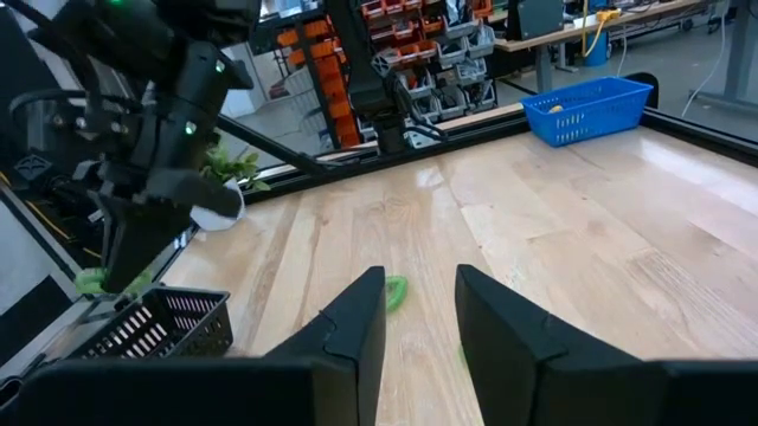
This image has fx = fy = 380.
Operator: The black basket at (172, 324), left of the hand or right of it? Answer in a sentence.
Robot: The side of the gripper that the black basket at (172, 324) is on is the left.
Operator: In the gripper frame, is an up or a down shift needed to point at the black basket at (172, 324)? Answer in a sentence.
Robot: In the gripper's own frame, the vertical direction toward the black basket at (172, 324) is down.
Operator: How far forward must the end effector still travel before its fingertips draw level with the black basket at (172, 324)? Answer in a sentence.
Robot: The gripper's remaining advance to be level with the black basket at (172, 324) is 234 millimeters.
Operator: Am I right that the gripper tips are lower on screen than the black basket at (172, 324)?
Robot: No.
